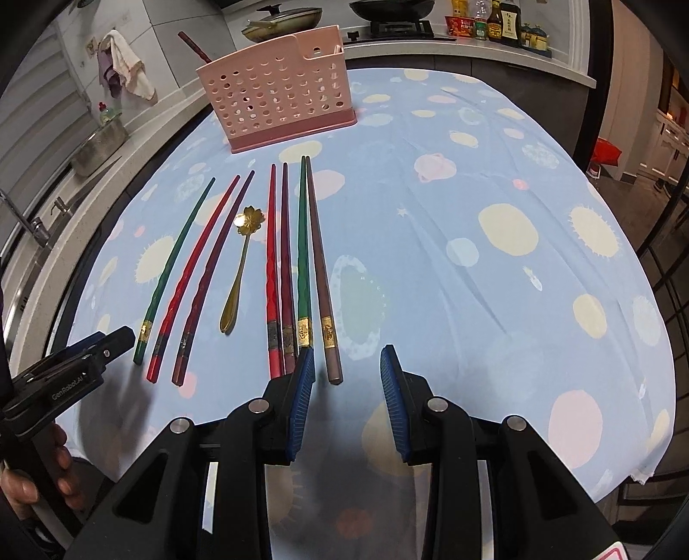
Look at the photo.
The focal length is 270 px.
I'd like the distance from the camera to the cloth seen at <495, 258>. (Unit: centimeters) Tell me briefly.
About 16.3 cm from the camera.
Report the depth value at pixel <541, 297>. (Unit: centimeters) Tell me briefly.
Roughly 14.1 cm from the viewpoint.
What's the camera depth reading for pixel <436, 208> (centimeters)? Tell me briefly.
About 19.5 cm.
